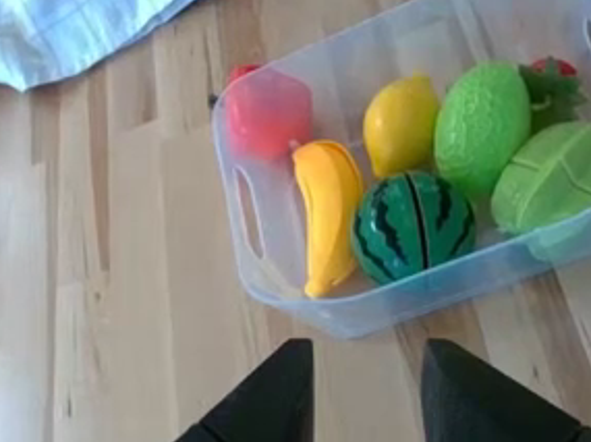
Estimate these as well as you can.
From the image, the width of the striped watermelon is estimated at 6.1 centimetres.
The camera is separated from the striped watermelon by 32.6 centimetres.
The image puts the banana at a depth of 35.3 centimetres.
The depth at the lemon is 35.7 centimetres.
